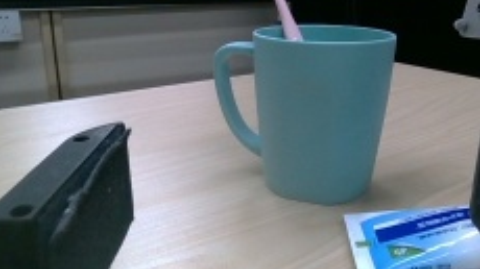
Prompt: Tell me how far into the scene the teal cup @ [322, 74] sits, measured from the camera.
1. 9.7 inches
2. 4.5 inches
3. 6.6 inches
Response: 1. 9.7 inches

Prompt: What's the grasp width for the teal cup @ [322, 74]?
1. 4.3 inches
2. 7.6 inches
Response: 1. 4.3 inches

